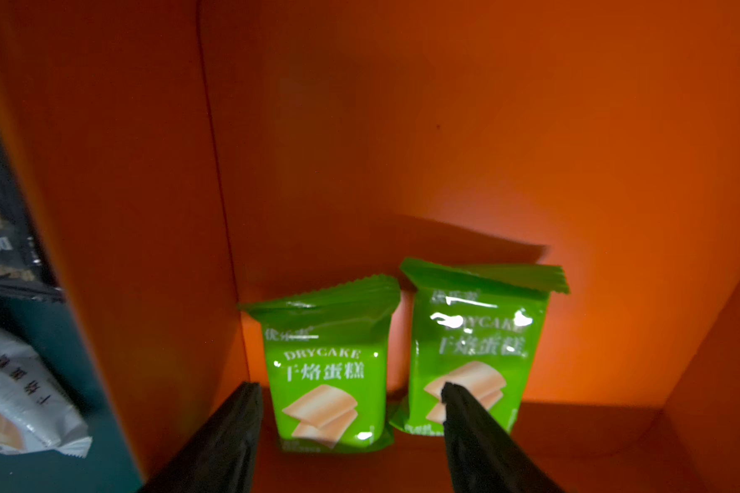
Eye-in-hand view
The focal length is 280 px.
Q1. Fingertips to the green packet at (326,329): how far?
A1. 0.026 m

